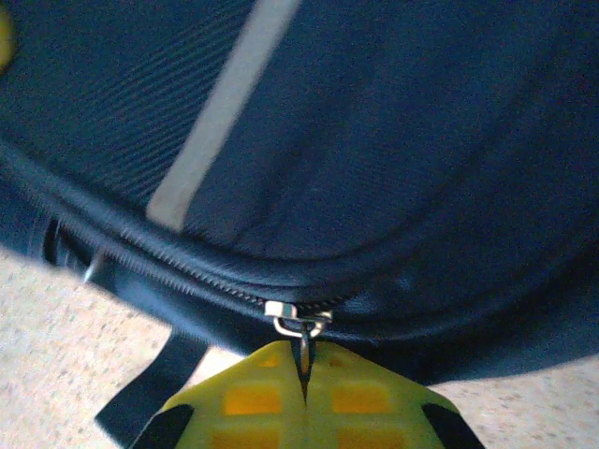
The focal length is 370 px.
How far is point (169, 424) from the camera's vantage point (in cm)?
5.8

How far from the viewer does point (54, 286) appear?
0.243 metres

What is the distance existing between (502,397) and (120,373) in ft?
0.708

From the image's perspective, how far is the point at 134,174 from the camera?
0.097 m

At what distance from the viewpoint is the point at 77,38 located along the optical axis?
101mm

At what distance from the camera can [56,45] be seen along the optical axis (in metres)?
0.103

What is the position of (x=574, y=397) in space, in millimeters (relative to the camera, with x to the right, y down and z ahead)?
(118, 73, 157)

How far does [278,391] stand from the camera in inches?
2.77

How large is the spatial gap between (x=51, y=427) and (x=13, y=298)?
92 millimetres

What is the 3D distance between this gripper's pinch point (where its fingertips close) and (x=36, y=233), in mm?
146

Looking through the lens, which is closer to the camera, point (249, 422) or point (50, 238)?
point (249, 422)

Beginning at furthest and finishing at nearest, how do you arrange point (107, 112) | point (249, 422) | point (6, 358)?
point (6, 358) → point (107, 112) → point (249, 422)

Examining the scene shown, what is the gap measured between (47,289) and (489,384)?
0.890ft

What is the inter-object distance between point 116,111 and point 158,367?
167 mm

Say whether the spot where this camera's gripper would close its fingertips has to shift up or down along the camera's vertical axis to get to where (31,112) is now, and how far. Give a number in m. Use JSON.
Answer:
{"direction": "up", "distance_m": 0.068}

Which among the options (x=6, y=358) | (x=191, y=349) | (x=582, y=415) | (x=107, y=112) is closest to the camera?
(x=107, y=112)

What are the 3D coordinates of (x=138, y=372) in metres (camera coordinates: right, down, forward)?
(-0.100, 0.089, 0.225)

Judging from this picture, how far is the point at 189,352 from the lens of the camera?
210 millimetres

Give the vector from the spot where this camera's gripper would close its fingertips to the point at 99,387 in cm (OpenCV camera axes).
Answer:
(-13.1, 6.9, 14.1)

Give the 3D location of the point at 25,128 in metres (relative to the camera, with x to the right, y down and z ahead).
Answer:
(-0.078, -0.028, 0.103)

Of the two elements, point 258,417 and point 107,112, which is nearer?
point 258,417

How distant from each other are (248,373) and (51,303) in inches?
9.12

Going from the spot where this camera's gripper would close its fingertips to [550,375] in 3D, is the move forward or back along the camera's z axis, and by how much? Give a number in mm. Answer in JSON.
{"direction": "forward", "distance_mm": 66}

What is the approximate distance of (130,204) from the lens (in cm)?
9.5

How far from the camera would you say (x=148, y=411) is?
0.674ft

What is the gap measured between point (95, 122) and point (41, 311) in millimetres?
209
